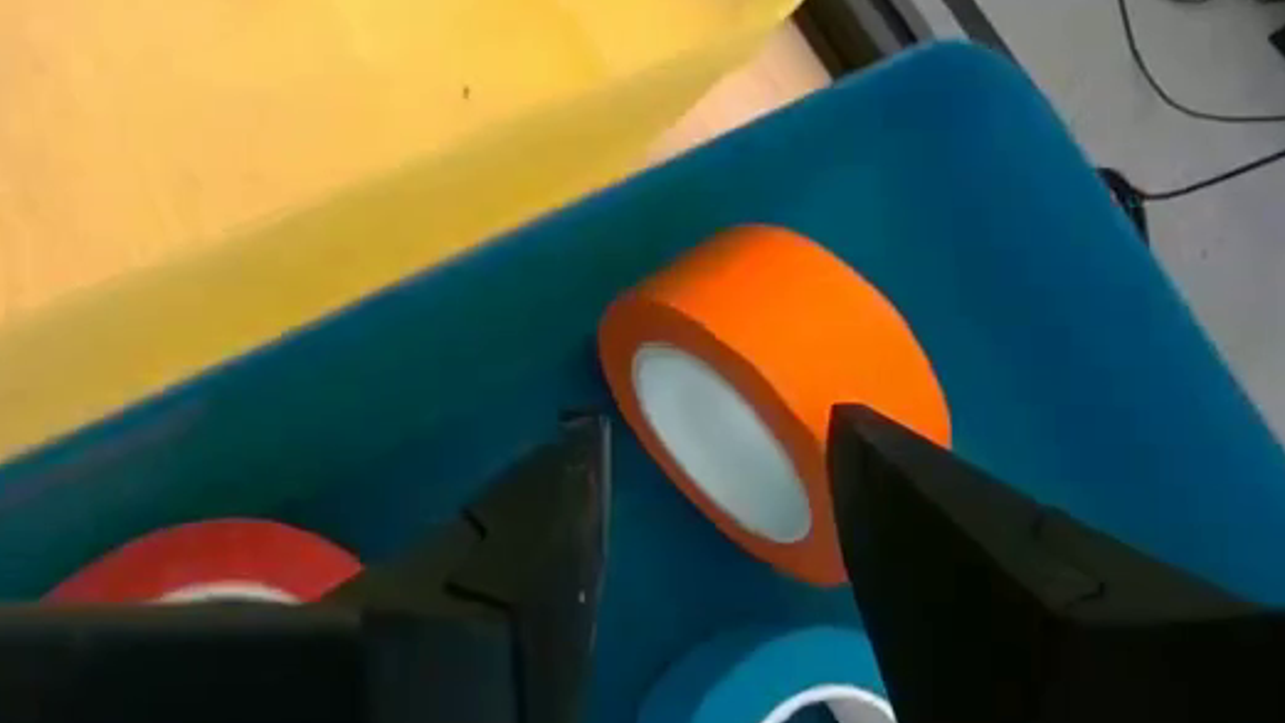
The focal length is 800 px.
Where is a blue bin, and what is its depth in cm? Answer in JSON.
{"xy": [1130, 349], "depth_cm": 15.2}
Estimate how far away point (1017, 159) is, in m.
0.152
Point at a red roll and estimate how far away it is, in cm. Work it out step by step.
Pixel: (220, 558)
Edge pixels: (99, 560), (356, 560)
Span in the image = 356 - 99 = 257 px
True span: about 3.5 cm
Distance from the camera = focal length * true span / span in the image = 800 * 3.5 / 257 = 10.9 cm
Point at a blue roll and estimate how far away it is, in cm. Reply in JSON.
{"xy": [773, 694], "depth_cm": 13.3}
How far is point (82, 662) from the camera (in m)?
0.035
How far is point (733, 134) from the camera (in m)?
0.116
